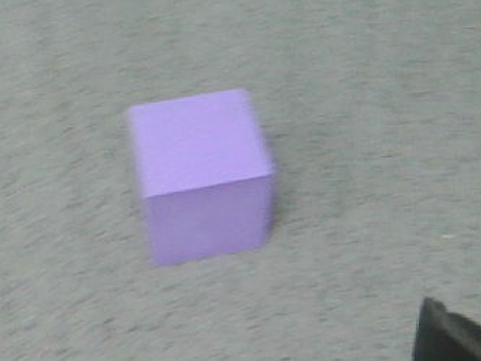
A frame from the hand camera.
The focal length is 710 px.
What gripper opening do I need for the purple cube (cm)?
6.3cm.
